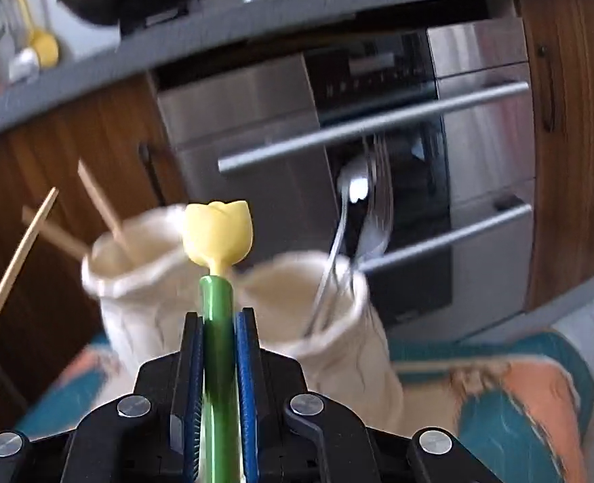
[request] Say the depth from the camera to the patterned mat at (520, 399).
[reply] I'd say 0.241 meters.
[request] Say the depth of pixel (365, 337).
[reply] I'd say 0.204 meters.
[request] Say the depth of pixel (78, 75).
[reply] I'd say 0.425 meters.
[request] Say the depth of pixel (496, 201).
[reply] I'd say 0.671 meters.
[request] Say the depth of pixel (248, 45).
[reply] I'd say 0.516 meters.
